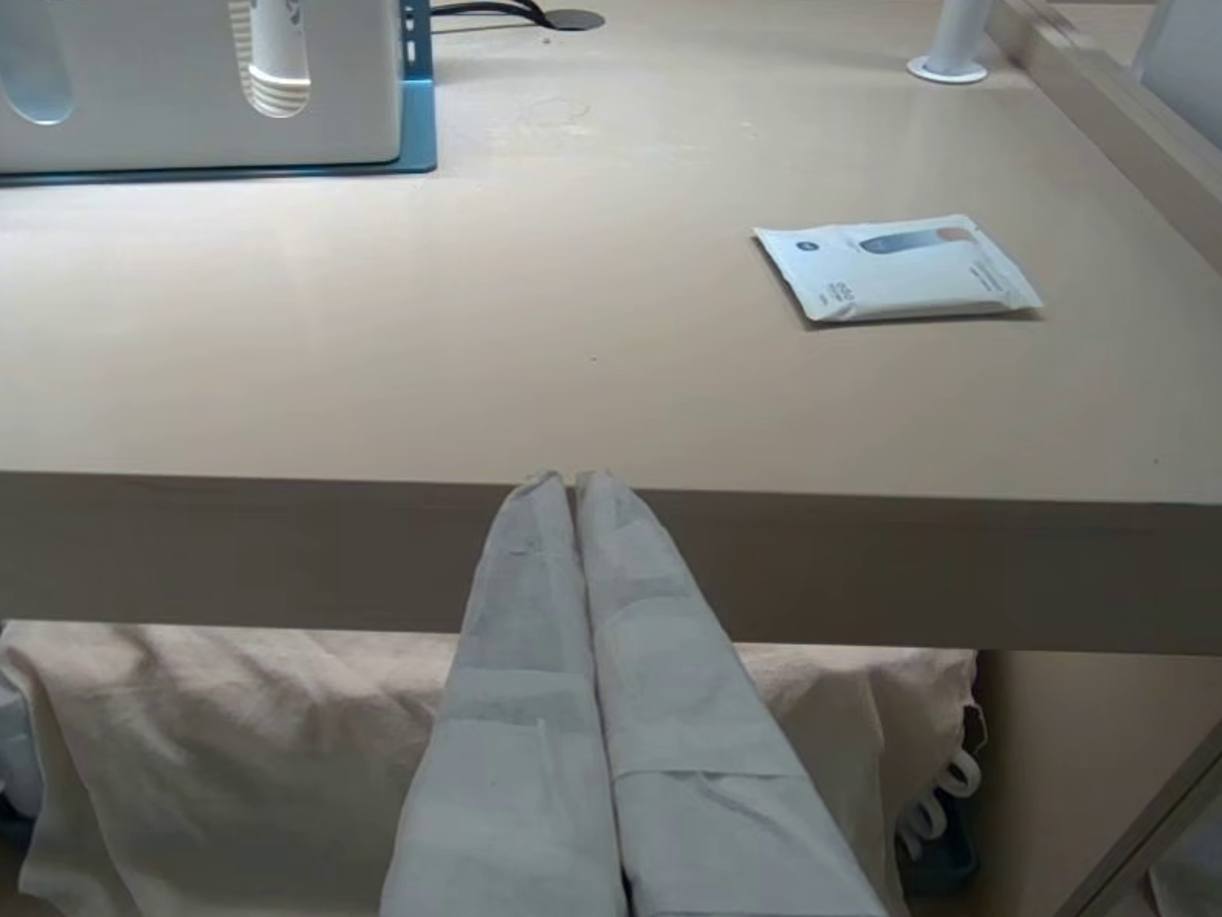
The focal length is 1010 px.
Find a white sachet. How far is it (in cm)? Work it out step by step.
Position in the image: (866, 270)
Opposite edges: (782, 275), (1014, 262)
Size in pixels = √((1014 − 782)² + (275 − 262)²) = 232 px
Physical size ≈ 12.2 cm
Depth = focal length × physical size / size in pixels = 1010 × 12.2 / 232 = 53.1 cm
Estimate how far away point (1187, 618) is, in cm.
46.1
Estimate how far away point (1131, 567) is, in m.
0.43
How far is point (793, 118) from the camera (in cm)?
68.6
